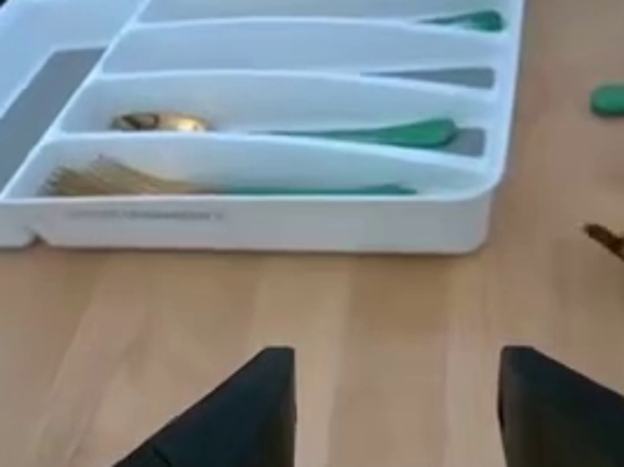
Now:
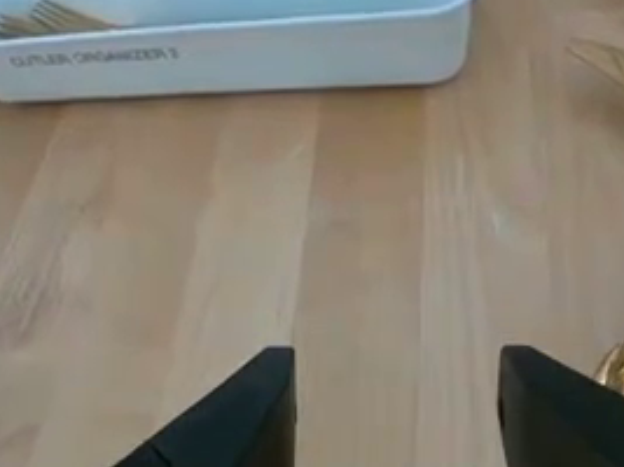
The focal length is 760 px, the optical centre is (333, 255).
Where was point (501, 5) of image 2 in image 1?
[521, 180]
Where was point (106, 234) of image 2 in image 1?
[146, 383]
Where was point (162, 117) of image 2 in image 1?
[203, 270]
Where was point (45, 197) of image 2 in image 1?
[90, 342]
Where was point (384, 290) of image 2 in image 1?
[409, 457]
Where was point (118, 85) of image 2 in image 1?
[164, 238]
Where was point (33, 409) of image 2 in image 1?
out of view
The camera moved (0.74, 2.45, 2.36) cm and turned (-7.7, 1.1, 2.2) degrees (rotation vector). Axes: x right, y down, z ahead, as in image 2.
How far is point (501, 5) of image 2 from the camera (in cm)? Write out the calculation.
Same point in image 1: (521, 180)
Lens distortion: small
With the camera's turn undone = (521, 180) rotated by (7.7, -1.1, -2.2) degrees = (505, 68)
Disparity in y = 68 - 5 = 63 px
Pixels from centre = 68 - 255 = -187 px
Depth = (focal length × move down - pixels from centre × move ahead) / disparity = (760 × 2.45 - (-187) × 2.36) / 63 = (1862 - (-441.32)) / 63 = 2303.32 / 63 = 36.6 cm
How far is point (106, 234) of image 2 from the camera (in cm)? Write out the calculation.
Same point in image 1: (146, 383)
Lens distortion: small
With the camera's turn undone = (146, 383) rotated by (7.7, -1.1, -2.2) degrees = (136, 287)
Disparity in y = 287 - 234 = 53 px
Pixels from centre = 287 - 255 = 32 px
Depth = (focal length × move down - pixels from centre × move ahead) / disparity = (760 × 2.45 - 32 × 2.36) / 53 = (1862 - 75.52) / 53 = 1786.48 / 53 = 33.7 cm
